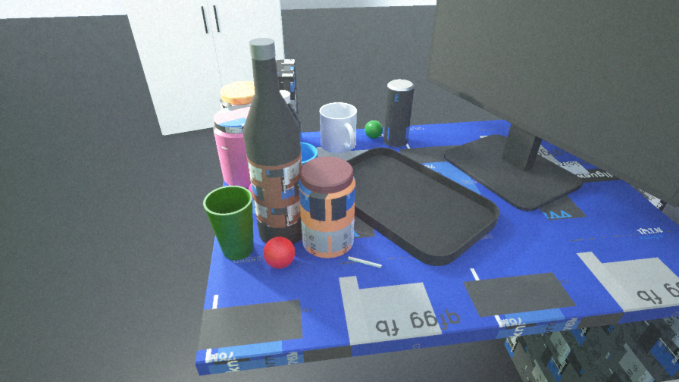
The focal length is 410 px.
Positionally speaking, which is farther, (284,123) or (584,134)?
(584,134)

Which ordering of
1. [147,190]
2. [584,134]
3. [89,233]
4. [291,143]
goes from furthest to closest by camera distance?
[147,190]
[89,233]
[584,134]
[291,143]

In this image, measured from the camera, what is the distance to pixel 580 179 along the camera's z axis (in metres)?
0.765

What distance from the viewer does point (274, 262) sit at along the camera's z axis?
1.885ft

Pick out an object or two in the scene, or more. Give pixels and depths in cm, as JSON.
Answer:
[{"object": "tray", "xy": [419, 206], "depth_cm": 71.1}, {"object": "bottle", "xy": [272, 150], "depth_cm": 53.1}, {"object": "jar", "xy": [326, 206], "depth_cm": 55.0}, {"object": "mug", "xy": [338, 127], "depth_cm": 82.1}]

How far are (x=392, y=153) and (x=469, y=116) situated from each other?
1.938 metres

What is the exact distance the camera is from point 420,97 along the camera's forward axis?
2.819 m

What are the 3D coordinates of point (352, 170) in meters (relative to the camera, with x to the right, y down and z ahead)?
(0.017, -0.027, 0.561)

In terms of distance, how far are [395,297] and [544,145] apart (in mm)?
544

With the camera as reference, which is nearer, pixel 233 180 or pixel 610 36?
pixel 610 36

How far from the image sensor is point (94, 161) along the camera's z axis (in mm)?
2169

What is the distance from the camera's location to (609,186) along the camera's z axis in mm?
765

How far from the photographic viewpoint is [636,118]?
57.4cm

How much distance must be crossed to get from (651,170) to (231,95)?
681 mm

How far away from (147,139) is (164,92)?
298 millimetres

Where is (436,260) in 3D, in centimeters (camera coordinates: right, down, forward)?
(14.2, 10.1, 59.7)

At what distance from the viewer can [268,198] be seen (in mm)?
580

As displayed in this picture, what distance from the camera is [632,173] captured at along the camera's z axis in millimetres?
601
